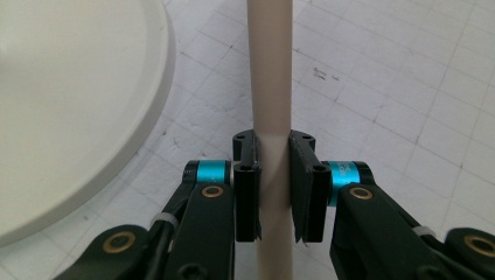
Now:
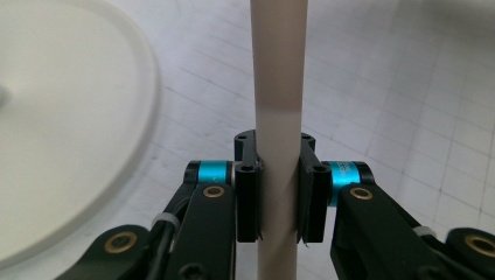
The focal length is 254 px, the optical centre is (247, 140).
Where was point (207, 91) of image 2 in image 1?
[227, 58]
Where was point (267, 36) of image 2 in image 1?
moved
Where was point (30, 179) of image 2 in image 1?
[22, 150]
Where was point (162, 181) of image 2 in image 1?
[172, 161]
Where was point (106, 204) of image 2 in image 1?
[107, 184]
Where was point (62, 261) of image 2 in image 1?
[55, 247]
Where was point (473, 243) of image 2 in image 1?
on the gripper
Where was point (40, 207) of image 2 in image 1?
[31, 183]
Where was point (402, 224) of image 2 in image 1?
on the gripper
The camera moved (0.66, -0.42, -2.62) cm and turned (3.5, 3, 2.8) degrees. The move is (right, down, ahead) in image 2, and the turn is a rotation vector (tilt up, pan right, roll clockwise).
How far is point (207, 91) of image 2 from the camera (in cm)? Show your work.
Same point in image 1: (227, 58)
Lens distortion: small
With the camera's turn undone = (227, 58) rotated by (-3.5, -3, -2.8) degrees = (210, 76)
Shift in y = 76 − 91 = -15 px
Pixels from centre = 76 − 140 = -64 px
Depth = (focal length × move down − pixels from centre × move ahead) ÷ shift = (254 × (-0.42) − (-64) × (-2.62)) ÷ (-15) = (-106.68 − 167.68) ÷ (-15) = -274.36 ÷ (-15) = 18.3 cm
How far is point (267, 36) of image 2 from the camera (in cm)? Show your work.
Same point in image 1: it moved, so can't triangulate
Depth ≈ 6.2 cm
